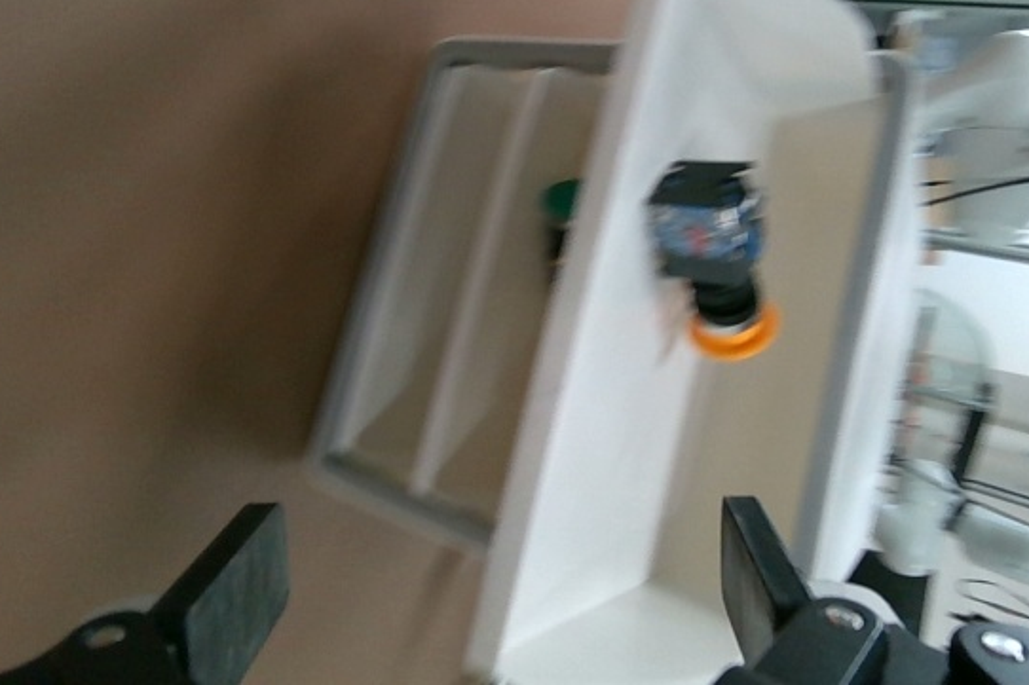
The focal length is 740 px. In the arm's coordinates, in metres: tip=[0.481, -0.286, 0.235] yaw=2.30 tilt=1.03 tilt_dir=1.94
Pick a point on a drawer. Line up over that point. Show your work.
Drawer: pixel (625, 403)
Spot straight below the gripper: (1, 278)
Gap right in the image ≈ 0.123 m
Gap up in the image ≈ -0.056 m
Image right, in the arm's axes = (cos(yaw), sin(yaw)) = (cos(2.30), sin(2.30)) = (-0.666, 0.746)
Image up, in the arm's axes = (-sin(yaw), cos(yaw)) = (-0.746, -0.666)
Move = gap right × image right + gap up × image up = 0.123 × (-0.666, 0.746) + (-0.056) × (-0.746, -0.666) = (-0.040, 0.129) m
Goal = tip + move = (0.481, -0.286) + (-0.040, 0.129) = (0.441, -0.157) m
Distance to move = √((-0.040)² + 0.129²) = 0.135 m
Already lined up (within 0.02 m)? 0.135 ≥ 0.02, so no
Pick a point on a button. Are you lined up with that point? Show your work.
Button: pixel (710, 259)
Spot straight below the gripper: (1, 278)
Gap right in the image ≈ 0.154 m
Gap up in the image ≈ 0.000 m
Image right, in the arm's axes = (cos(yaw), sin(yaw)) = (cos(2.30), sin(2.30)) = (-0.666, 0.746)
Image up, in the arm's axes = (-sin(yaw), cos(yaw)) = (-0.746, -0.666)
Move = gap right × image right + gap up × image up = 0.154 × (-0.666, 0.746) + 0.000 × (-0.746, -0.666) = (-0.103, 0.115) m
Goal = tip + move = (0.481, -0.286) + (-0.103, 0.115) = (0.378, -0.171) m
Distance to move = √((-0.103)² + 0.115²) = 0.154 m
Lined up (within 0.02 m)? 0.154 ≥ 0.02, so no
